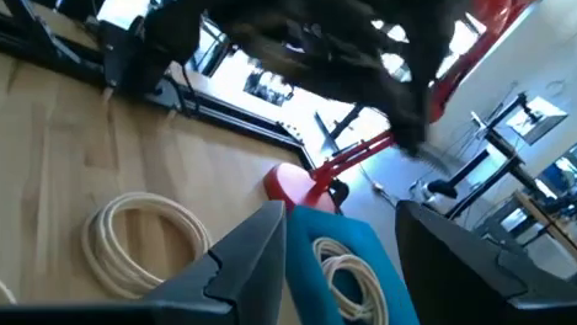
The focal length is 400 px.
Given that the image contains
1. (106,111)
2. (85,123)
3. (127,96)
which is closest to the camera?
(85,123)

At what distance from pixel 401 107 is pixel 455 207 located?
365.4cm

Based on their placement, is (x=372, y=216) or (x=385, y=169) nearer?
(x=372, y=216)

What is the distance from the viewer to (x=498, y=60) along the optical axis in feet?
15.15

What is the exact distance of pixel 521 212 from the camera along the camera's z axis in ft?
9.95

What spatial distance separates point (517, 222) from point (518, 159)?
59.0 centimetres

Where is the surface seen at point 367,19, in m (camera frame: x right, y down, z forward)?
(0.038, -0.069, 0.187)

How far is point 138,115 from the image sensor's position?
0.64 m

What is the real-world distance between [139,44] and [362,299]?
59.8 cm

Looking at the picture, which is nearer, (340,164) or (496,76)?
(340,164)

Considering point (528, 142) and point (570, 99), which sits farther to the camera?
point (570, 99)

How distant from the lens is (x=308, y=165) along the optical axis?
0.88m

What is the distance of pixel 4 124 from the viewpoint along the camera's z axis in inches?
18.37

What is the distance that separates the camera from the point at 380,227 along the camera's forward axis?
303.0 cm

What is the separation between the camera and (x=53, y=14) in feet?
2.27

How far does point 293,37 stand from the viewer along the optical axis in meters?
0.22

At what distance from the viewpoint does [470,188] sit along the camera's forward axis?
3.66 meters

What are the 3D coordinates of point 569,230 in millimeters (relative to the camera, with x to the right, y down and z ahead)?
(2054, 501, 2809)

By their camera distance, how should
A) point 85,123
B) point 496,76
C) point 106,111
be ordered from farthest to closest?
point 496,76 > point 106,111 > point 85,123

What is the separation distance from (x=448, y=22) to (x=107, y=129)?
50.9 cm

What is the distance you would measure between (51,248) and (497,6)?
628mm

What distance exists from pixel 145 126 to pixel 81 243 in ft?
0.83

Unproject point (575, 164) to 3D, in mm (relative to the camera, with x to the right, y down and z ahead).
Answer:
(3554, 24, 4724)
